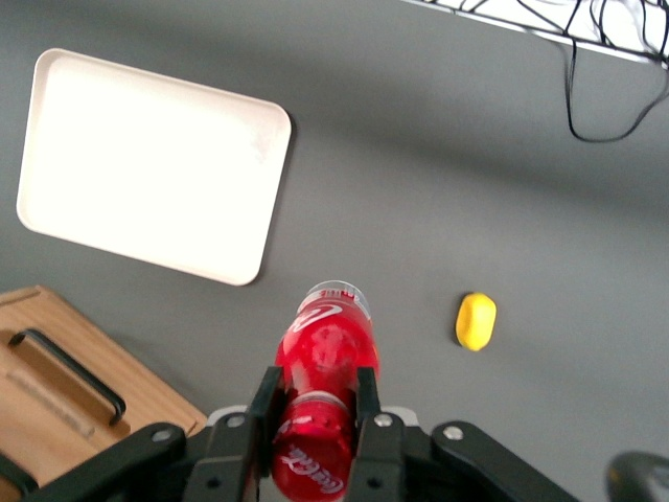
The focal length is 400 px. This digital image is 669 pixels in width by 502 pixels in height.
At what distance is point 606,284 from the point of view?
58.2 centimetres

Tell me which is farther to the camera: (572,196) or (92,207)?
(92,207)

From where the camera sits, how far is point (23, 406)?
452 mm

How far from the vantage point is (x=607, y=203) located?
0.57 meters

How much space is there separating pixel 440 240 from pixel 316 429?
1.628 feet

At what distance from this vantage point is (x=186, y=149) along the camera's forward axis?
1.919 feet

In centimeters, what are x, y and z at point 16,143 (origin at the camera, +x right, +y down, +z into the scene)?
(-48.4, -16.1, 59.7)

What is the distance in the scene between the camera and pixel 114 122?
58.5 cm

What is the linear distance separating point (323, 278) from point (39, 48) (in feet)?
1.73

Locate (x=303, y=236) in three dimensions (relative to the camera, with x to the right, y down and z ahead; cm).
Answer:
(-5.3, -2.1, 59.5)

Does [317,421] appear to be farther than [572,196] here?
No

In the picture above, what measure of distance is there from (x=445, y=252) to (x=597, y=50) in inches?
13.35

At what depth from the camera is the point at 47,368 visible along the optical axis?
0.50 meters

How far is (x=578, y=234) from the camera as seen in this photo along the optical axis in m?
0.57

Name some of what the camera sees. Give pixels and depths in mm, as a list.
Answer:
- tray [145, 163]: 591 mm
- bottle [325, 356]: 159 mm

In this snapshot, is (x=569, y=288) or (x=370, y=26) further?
(x=569, y=288)

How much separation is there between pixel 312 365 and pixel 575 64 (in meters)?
0.59

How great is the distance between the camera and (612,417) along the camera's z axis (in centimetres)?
60.9
